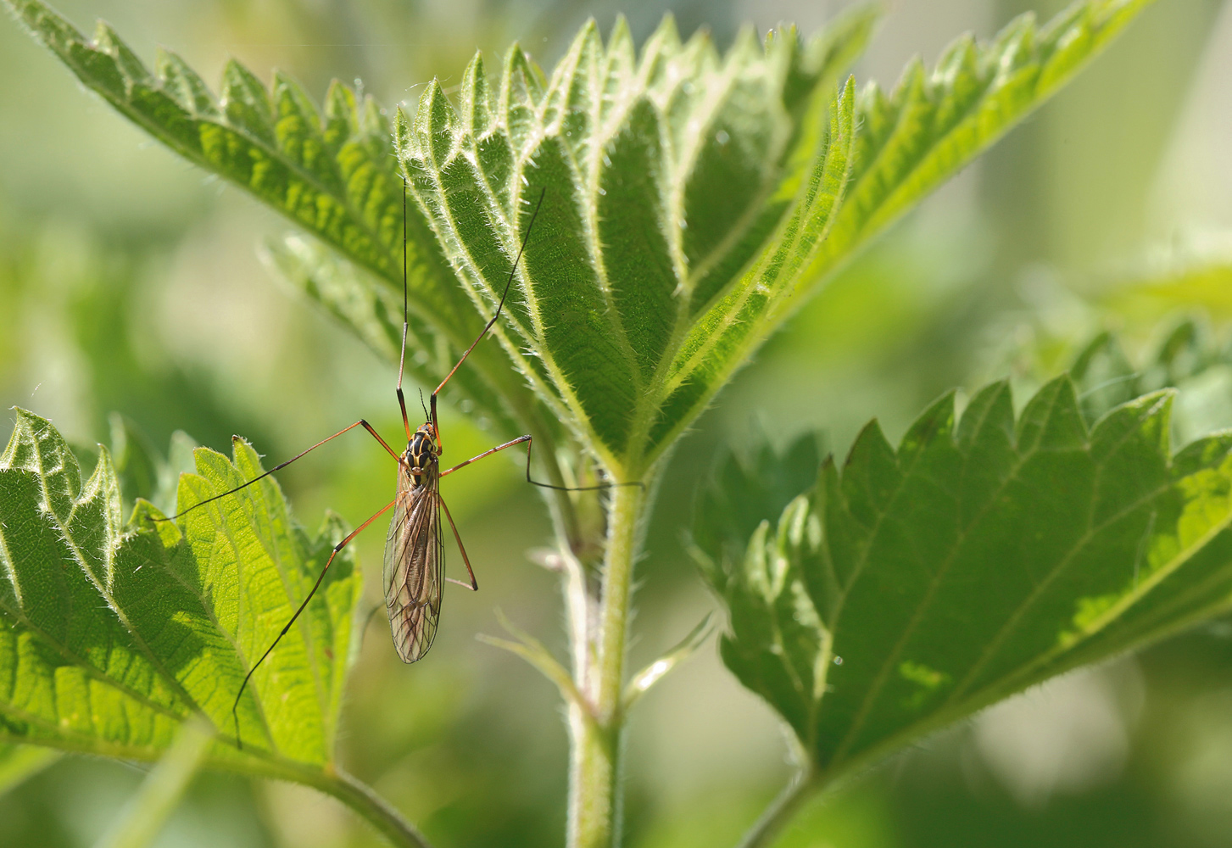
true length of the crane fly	47 mm
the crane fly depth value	128 mm
